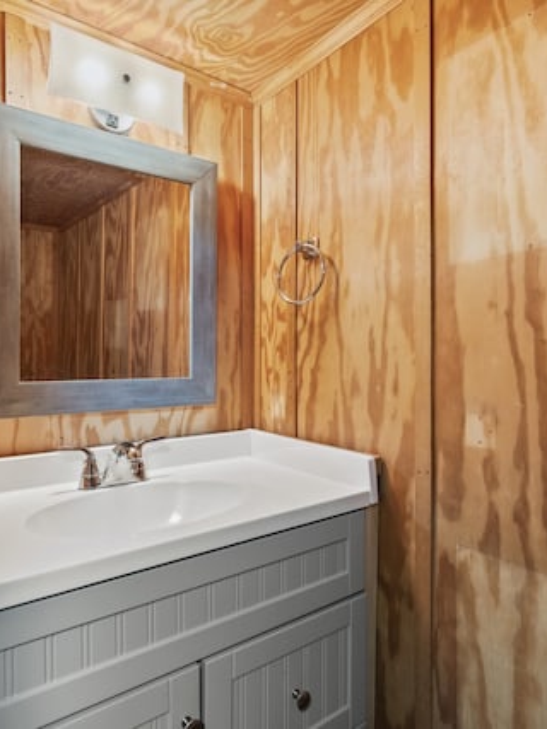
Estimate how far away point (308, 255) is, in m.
1.500
